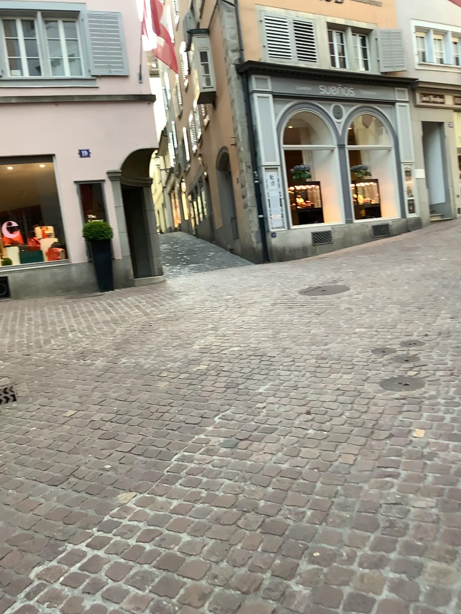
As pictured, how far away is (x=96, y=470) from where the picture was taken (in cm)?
280

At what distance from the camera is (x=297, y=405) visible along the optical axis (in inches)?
131

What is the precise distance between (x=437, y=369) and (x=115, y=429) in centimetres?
228

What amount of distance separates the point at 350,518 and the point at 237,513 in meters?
0.49

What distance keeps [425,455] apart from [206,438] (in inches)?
47.7

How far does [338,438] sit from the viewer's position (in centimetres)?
280

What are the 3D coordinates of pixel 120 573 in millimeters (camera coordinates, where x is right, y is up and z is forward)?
(-420, -1050, 1967)

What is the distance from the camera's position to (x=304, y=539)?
6.59 ft

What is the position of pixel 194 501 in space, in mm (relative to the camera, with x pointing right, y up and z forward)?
(-163, -939, 2389)

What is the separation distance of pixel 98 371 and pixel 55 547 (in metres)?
2.47

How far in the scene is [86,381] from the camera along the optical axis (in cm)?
436

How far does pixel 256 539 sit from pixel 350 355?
7.91ft

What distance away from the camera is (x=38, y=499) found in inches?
102

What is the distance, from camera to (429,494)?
85.5 inches

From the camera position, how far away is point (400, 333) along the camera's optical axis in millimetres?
4664

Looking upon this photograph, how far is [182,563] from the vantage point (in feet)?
6.46

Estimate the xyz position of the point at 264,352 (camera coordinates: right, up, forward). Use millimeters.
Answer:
(310, -468, 4574)

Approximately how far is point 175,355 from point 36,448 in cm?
183
